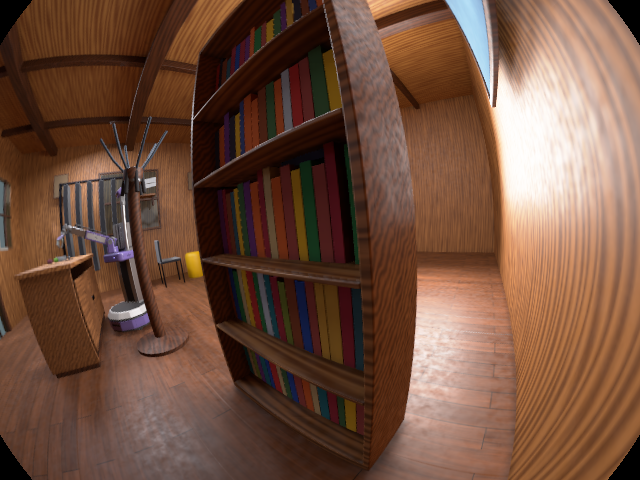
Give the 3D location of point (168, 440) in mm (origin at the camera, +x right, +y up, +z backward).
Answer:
(-759, -1004, -620)

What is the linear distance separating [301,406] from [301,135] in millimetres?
1190

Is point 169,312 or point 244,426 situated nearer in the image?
point 244,426

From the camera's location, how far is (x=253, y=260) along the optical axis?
868 mm

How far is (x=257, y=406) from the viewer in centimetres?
98.0

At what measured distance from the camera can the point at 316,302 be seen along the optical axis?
733 millimetres

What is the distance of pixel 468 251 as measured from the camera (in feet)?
12.813

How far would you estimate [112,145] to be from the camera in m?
3.224

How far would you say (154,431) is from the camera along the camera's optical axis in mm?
647

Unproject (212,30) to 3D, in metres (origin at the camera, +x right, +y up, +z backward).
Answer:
(-1.201, 2.340, -1.534)

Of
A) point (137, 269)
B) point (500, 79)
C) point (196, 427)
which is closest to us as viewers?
point (196, 427)

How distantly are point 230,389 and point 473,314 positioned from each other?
79.69 inches

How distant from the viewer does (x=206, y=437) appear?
27.86 inches

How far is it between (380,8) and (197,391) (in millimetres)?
3786

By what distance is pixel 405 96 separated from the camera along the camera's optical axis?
349.5 centimetres

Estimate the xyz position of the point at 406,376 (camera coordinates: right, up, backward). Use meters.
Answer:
(0.327, -0.517, -0.703)

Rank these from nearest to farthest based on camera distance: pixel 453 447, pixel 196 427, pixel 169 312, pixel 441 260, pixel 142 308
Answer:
1. pixel 453 447
2. pixel 196 427
3. pixel 142 308
4. pixel 169 312
5. pixel 441 260

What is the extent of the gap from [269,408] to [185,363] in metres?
0.888

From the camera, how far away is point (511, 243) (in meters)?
1.618

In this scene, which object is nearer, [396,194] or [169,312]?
[396,194]

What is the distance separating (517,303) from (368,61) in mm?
1791

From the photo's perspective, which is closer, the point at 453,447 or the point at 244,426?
the point at 453,447

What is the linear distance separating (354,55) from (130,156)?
5.643 metres
